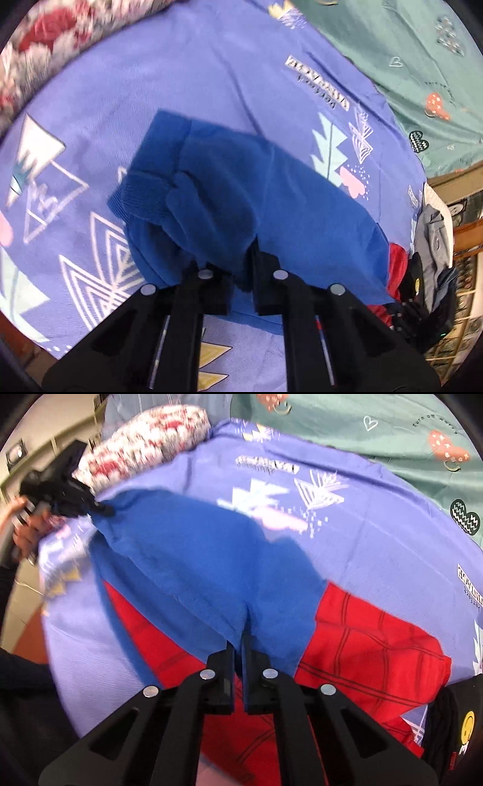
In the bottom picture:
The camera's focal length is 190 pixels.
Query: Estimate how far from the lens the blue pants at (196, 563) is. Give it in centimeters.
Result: Roughly 18.9 centimeters.
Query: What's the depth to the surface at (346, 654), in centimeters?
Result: Close to 12.7 centimeters.
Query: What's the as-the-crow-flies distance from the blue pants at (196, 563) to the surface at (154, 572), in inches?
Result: ~1.9 inches
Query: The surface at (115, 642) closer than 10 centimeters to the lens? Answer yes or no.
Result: No.
